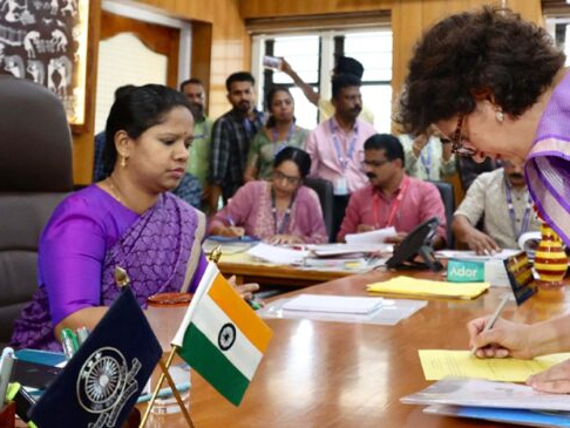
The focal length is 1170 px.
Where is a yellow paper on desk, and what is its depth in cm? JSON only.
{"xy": [483, 366], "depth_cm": 162.0}
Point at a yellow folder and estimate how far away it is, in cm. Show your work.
Location: (428, 287)
Endpoints: (366, 286), (487, 289)
Size in the image = √((487 − 366)² + (289 − 286)²) = 121 px
Actual size ≈ 24.0 cm
Depth = focal length × actual size ÷ size in the image = 1170 × 24.0 ÷ 121 = 232.1 cm
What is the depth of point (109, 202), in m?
2.123
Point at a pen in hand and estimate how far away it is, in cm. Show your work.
Location: (492, 320)
Endpoints: (472, 354), (507, 294)
Size in the image = √((507 − 472)² + (354 − 294)²) = 69 px
Actual size ≈ 10.1 cm
Depth = focal length × actual size ÷ size in the image = 1170 × 10.1 ÷ 69 = 171.3 cm
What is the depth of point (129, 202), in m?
2.168
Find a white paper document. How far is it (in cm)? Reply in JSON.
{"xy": [536, 399], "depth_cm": 137.9}
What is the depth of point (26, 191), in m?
2.330
